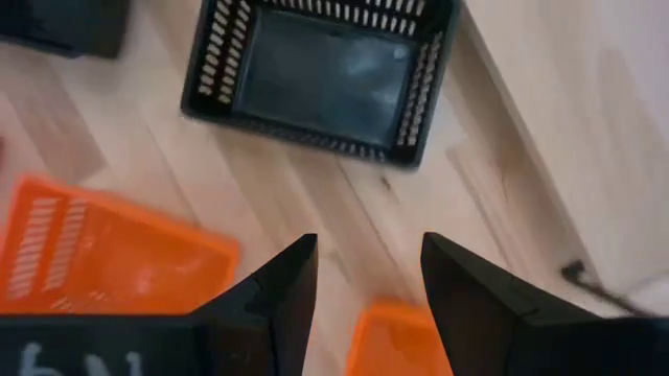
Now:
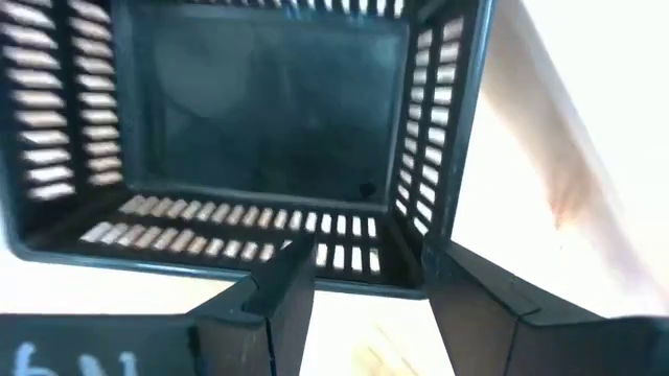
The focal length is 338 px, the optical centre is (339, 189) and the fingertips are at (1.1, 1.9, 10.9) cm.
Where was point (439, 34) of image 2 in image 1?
[430, 48]
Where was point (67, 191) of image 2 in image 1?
[209, 93]
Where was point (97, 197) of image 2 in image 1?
[218, 108]
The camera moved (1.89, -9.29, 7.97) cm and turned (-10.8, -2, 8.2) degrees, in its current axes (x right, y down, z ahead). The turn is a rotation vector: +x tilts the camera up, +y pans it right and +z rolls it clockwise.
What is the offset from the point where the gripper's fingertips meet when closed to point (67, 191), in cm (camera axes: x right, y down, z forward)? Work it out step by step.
In image 1: (209, 93)
Lens distortion: small
Corrected for the turn = (209, 93) rotated by (10.8, 2, -8.2) degrees = (196, 42)
Disparity in y = 42 − 191 = -149 px
Pixels from centre = 42 − 189 = -147 px
Depth = (focal length × move down − pixels from centre × move ahead) ÷ disparity = (338 × (-9.29) − (-147) × 7.97) ÷ (-149) = (-3140.02 − (-1171.59)) ÷ (-149) = -1968.43 ÷ (-149) = 13.2 cm
Right of the camera ≈ -10.8 cm
Down from the camera ≈ 0.1 cm
From the fingertips = (right, down, depth) − fingertips = (-10.8, 0.1, 13.2) − (1.1, 1.9, 10.9) = (-11.9, -1.8, 2.3) cm
Would closing now pinch that exact spot? no
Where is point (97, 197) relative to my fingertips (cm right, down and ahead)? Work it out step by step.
In image 1: (218, 108)
Lens distortion: small
Corrected for the turn = (218, 108) rotated by (10.8, 2, -8.2) degrees = (209, 57)
Disparity in y = 57 − 197 = -140 px
Pixels from centre = 57 − 189 = -132 px
Depth = (focal length × move down − pixels from centre × move ahead) ÷ disparity = (338 × (-9.29) − (-132) × 7.97) ÷ (-140) = (-3140.02 − (-1052.04)) ÷ (-140) = -2087.98 ÷ (-140) = 14.9 cm
Right of the camera = (x − centre x) × depth ÷ focal length = (97 − 339) × 14.9 ÷ 338 = -10.7 cm
Down from the camera = (y − centre y) × depth ÷ focal length = (197 − 189) × 14.9 ÷ 338 = 0.4 cm
From the fingertips = (right, down, depth) − fingertips = (-10.7, 0.4, 14.9) − (1.1, 1.9, 10.9) = (-11.8, -1.5, 4.0) cm
Would closing now pinch that exact spot? no
